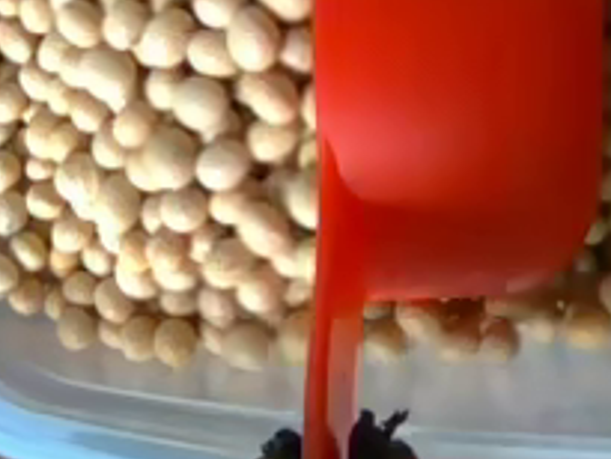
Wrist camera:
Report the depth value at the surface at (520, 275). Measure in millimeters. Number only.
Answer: 110
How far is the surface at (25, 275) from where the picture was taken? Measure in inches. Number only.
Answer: 5.9
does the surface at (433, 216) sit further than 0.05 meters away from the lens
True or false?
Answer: True.
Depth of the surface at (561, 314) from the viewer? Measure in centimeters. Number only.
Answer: 12.4
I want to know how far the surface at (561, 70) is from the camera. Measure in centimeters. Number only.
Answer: 10.2
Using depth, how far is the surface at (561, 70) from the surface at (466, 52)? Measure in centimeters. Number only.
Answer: 1.1
